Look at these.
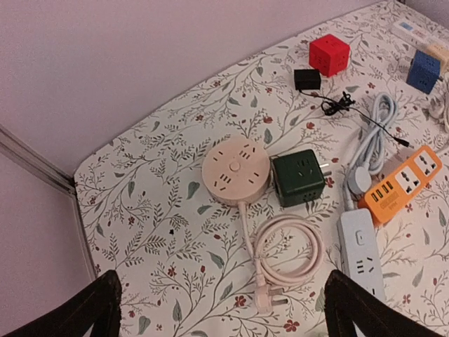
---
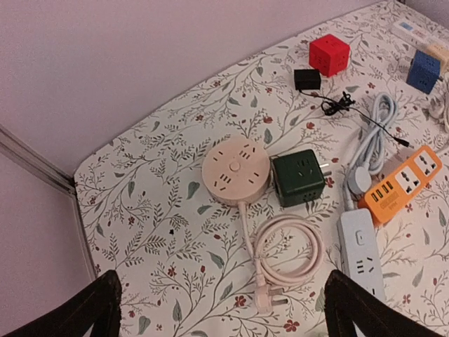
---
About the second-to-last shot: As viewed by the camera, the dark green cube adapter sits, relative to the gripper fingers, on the right.
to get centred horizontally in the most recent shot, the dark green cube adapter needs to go left.
